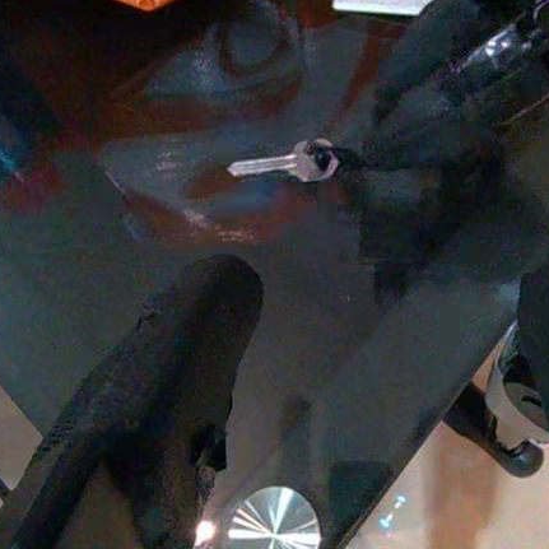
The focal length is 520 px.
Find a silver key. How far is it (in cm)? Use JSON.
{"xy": [299, 163], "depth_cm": 22.0}
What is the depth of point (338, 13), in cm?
25.7
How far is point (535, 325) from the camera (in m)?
0.095
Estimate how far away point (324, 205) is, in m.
0.219
